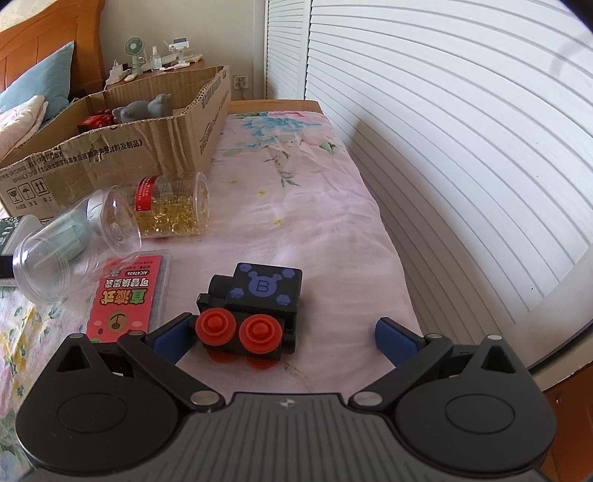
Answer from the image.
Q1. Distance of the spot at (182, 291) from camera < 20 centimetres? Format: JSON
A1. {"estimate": true}

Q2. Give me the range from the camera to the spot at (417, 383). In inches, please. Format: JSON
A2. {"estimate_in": 2.5}

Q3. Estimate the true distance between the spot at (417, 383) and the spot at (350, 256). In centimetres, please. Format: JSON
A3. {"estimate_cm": 12.3}

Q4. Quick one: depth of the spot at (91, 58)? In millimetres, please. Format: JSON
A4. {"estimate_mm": 784}

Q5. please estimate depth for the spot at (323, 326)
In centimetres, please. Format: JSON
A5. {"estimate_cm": 14.8}

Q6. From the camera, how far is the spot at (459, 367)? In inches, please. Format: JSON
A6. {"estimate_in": 2.9}

